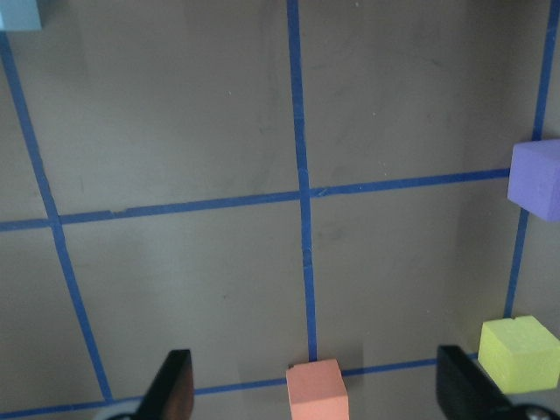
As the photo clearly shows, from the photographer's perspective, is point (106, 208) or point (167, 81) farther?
point (106, 208)

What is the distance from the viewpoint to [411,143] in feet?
1.29

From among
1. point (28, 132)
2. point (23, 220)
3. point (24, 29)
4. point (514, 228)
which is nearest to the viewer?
point (24, 29)

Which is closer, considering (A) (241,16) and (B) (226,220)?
(A) (241,16)

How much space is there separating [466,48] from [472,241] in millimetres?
200

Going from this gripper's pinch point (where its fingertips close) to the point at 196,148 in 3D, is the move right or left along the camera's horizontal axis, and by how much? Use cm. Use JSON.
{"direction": "left", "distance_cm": 9.1}

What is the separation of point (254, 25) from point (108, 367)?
391 millimetres

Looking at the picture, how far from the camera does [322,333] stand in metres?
0.47

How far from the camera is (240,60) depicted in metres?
0.35

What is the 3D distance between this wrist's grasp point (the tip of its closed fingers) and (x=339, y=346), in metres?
0.34

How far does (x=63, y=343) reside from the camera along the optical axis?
440mm

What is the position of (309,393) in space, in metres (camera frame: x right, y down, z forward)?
(0.030, 0.197, 0.439)

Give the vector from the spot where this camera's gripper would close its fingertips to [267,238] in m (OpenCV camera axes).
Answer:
(-0.026, -0.030, 0.256)

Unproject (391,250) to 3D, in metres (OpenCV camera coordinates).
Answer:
(0.118, 0.042, 0.436)

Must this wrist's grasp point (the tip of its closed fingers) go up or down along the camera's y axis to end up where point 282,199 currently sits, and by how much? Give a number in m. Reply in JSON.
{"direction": "up", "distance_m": 0.070}

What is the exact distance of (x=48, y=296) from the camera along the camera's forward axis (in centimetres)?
41.8

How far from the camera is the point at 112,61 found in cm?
34.2

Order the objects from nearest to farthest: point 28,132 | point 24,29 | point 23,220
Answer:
point 24,29, point 28,132, point 23,220

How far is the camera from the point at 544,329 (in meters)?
0.46

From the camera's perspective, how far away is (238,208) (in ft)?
1.32

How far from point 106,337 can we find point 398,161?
36.1 centimetres

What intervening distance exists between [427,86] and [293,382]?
340mm

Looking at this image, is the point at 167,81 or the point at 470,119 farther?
the point at 470,119

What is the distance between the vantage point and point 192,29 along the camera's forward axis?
33.9 cm

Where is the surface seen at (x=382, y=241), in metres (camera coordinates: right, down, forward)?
(0.108, 0.031, 0.431)

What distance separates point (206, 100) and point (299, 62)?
0.292 feet

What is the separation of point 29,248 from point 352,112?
0.34m
